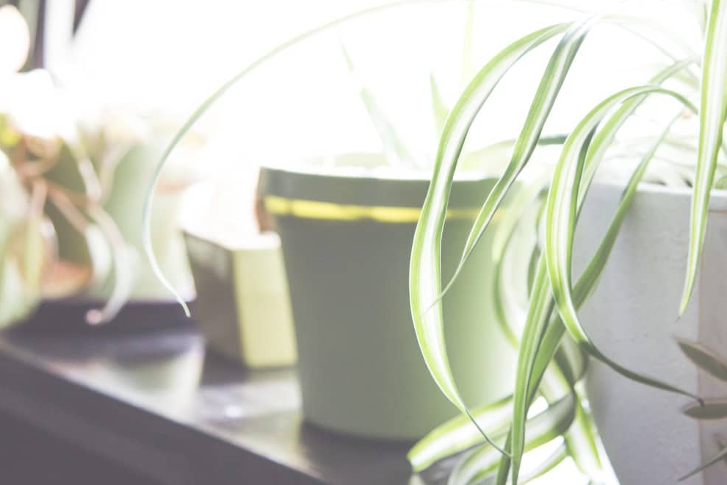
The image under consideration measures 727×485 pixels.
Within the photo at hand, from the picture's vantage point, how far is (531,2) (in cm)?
55

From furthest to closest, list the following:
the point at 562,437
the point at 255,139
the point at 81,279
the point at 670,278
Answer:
the point at 255,139 > the point at 81,279 > the point at 562,437 > the point at 670,278

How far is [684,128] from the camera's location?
575mm

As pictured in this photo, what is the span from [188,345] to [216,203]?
5.2 inches

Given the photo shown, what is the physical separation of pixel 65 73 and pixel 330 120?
1.27 ft

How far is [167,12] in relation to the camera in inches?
62.2

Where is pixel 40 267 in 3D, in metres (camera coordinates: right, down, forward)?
(-0.26, 0.02, 0.89)

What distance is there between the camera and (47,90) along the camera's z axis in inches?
36.9

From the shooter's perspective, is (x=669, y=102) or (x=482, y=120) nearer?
(x=669, y=102)

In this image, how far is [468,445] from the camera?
2.00 ft

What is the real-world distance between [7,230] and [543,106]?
21.7 inches

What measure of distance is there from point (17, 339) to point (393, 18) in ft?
1.51

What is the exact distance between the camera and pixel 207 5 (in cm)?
151

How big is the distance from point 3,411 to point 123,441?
0.25 m

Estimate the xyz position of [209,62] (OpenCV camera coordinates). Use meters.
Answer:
(-0.21, -0.25, 1.50)

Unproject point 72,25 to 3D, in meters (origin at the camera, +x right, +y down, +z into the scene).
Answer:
(-0.39, -0.29, 1.45)

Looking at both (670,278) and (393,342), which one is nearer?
(670,278)

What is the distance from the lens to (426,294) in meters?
0.49

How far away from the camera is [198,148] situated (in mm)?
947

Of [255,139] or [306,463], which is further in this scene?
[255,139]

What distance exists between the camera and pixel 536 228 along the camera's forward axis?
593 mm

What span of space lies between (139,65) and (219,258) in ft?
2.82

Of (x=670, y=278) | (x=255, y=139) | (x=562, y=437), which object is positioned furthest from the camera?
(x=255, y=139)
